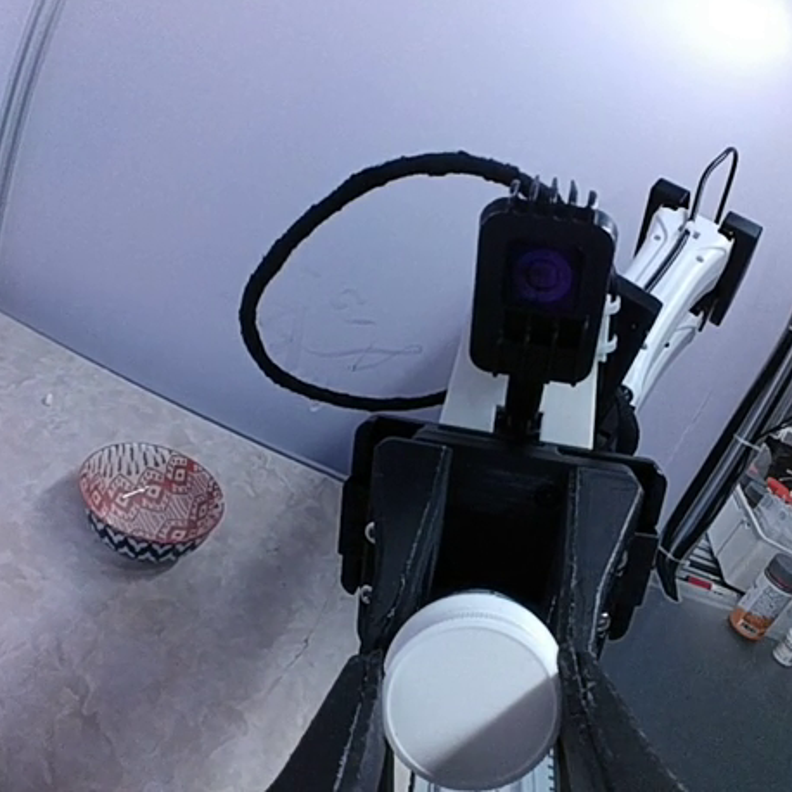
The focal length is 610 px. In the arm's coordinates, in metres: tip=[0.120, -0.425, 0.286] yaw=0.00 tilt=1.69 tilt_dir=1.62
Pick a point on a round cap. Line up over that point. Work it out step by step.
Round cap: pixel (469, 680)
Going straight down, the gripper lands at: (469, 680)
Offset right in the picture ≈ -0.004 m
Offset up in the picture ≈ -0.009 m
Picture right, in the arm's axes = (cos(yaw), sin(yaw)) = (cos(0.00), sin(0.00)) = (1.000, 0.000)
Picture up, in the arm's axes = (-sin(yaw), cos(yaw)) = (0.000, 1.000)
Move = offset right × picture right + offset up × picture up = -0.004 × (1.000, 0.000) + (-0.009) × (0.000, 1.000) = (-0.004, -0.009) m
Goal = tip + move = (0.120, -0.425) + (-0.004, -0.009) = (0.116, -0.434) m
Length of the move = √((-0.004)² + (-0.009)²) = 0.010 m
Lined up before the move (within 0.02 m)? 0.010 < 0.02, so yes
